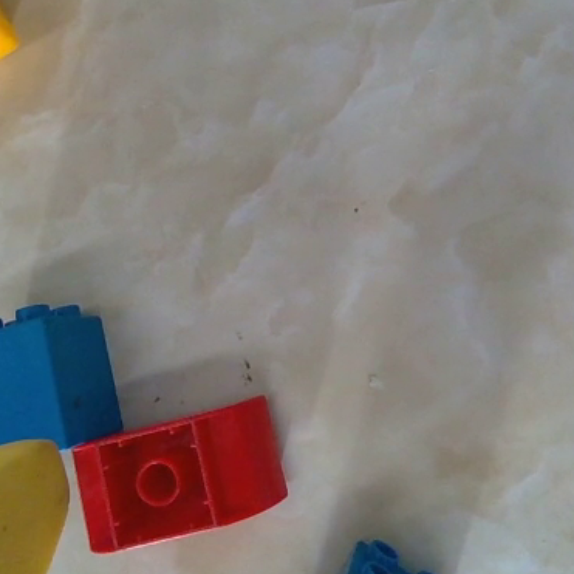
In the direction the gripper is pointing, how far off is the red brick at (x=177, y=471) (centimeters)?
Around 6.0 centimeters
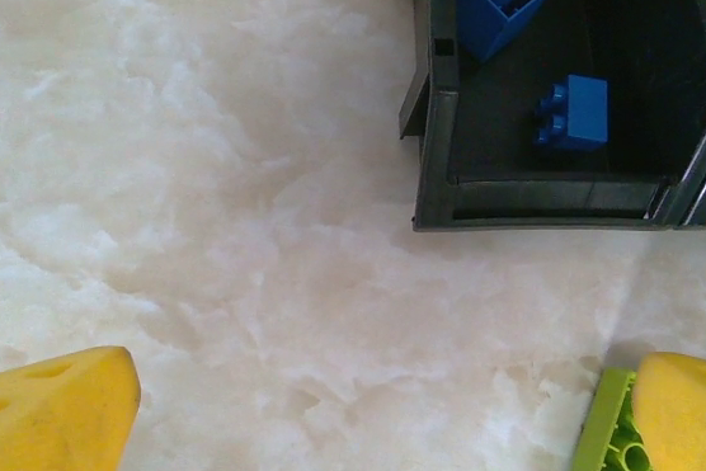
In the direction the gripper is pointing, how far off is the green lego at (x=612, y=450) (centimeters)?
Around 6.9 centimeters
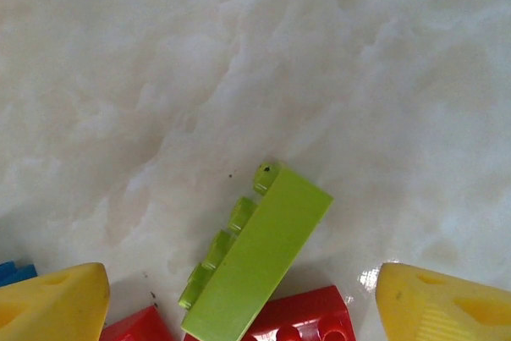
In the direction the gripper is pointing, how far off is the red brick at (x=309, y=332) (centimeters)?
Around 1.0 centimeters
